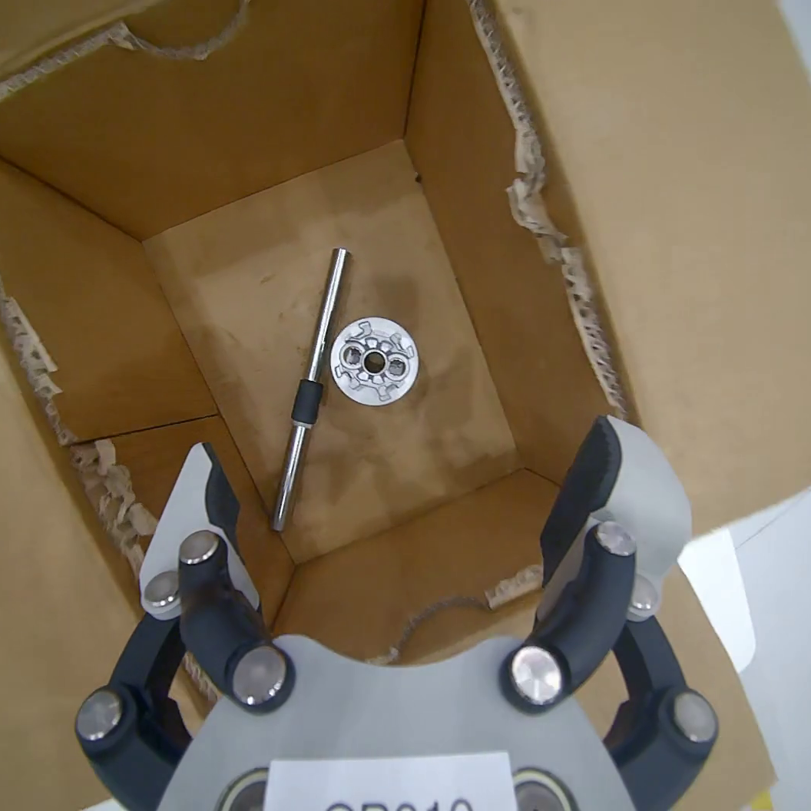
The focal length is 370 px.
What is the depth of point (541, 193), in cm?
16.2
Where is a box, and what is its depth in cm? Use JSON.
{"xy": [154, 181], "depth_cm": 22.3}
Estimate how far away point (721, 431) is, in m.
0.178
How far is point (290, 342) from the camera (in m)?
0.298
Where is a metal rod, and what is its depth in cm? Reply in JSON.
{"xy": [339, 257], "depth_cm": 28.2}
